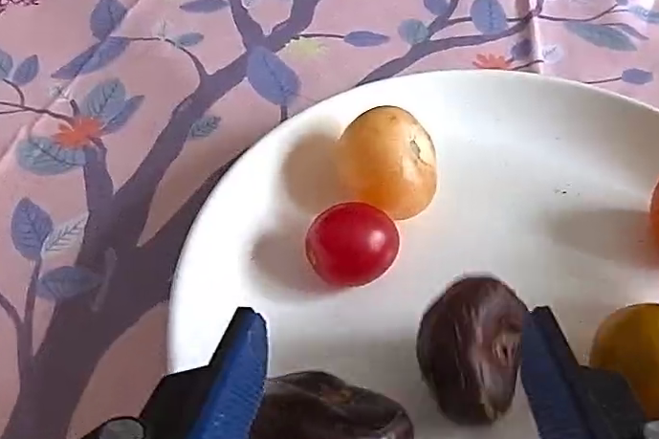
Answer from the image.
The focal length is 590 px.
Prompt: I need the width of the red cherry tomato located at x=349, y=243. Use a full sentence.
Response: A grasp on the red cherry tomato located at x=349, y=243 requires a jaw opening of about 3.0 cm.

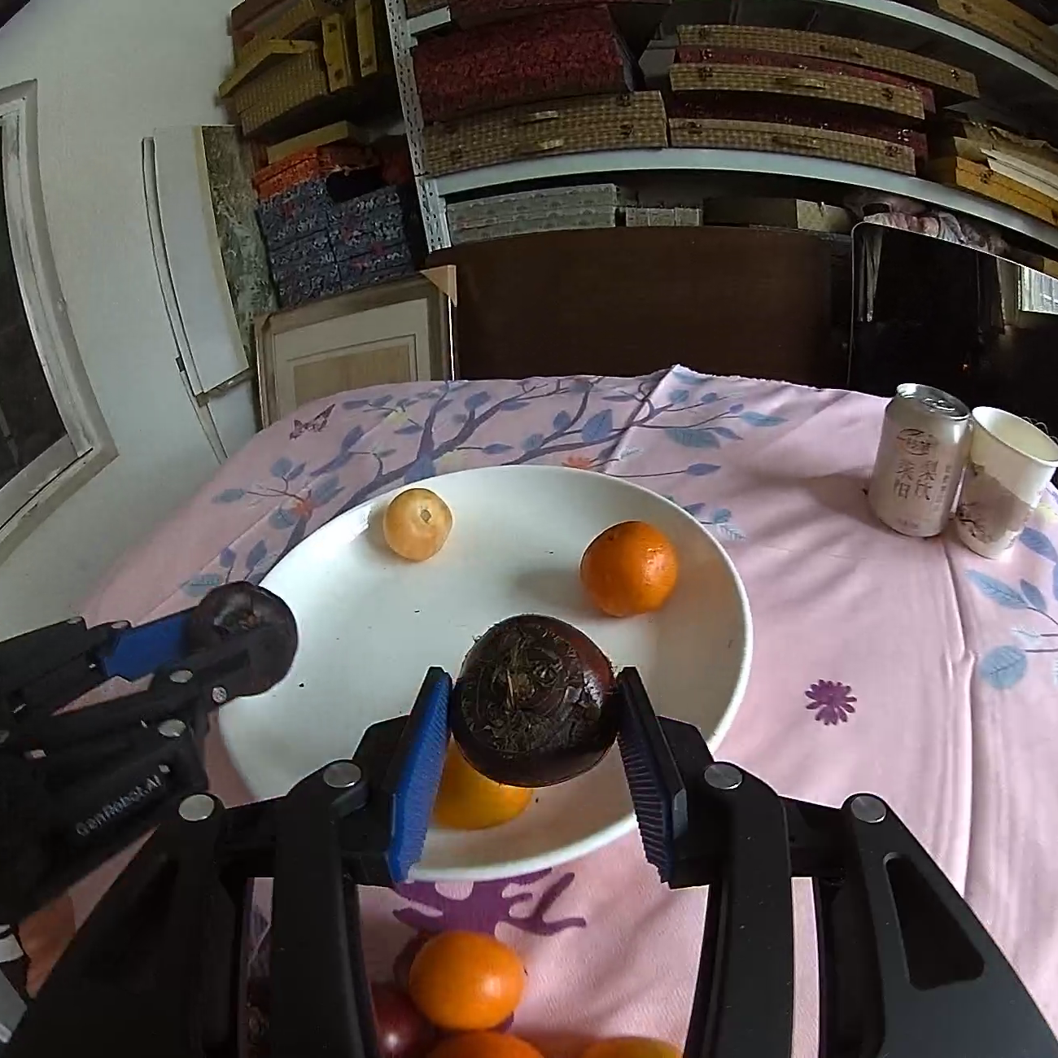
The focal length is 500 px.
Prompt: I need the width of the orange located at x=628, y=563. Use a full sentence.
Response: A grasp on the orange located at x=628, y=563 requires a jaw opening of about 4.6 cm.

